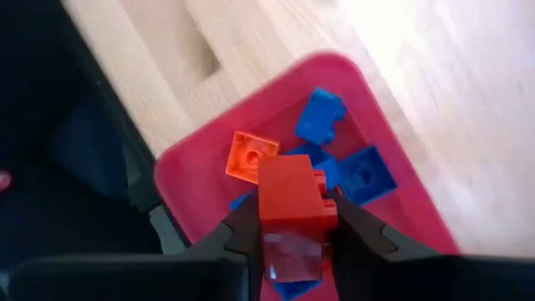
> Would the orange square take up more of the picture if it were relocated to the red block at pixel column 298, row 214's position?
Yes.
> Of the orange square and the red block at pixel column 298, row 214, is the orange square the one that isn't nearer the camera?
Yes.
> Plotting raw top-origin pixel (x, y) centers on a standard y-up chart, which point sits nearer the chart's top, the red block at pixel column 298, row 214 or the orange square?
The red block.
> With a gradient filter shading the upper part of the frame, which of the red block at pixel column 298, row 214 or the blue block at pixel column 326, row 109 receives heavier shading?
The blue block.
